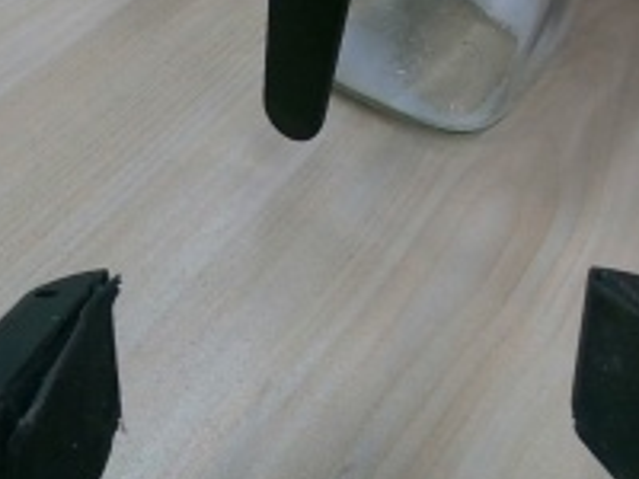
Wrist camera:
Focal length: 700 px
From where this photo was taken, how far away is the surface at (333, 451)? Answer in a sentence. The surface at (333, 451) has a depth from the camera of 13.8 cm.
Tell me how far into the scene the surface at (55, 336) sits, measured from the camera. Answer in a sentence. The range from the camera to the surface at (55, 336) is 7.4 cm.
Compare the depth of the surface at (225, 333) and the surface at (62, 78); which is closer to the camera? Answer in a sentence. Of the surface at (225, 333) and the surface at (62, 78), the lower depth value goes to the surface at (225, 333).
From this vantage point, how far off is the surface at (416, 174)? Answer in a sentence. The distance from the camera to the surface at (416, 174) is 18.5 cm.
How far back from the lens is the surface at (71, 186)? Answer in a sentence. The camera is separated from the surface at (71, 186) by 17.4 cm.
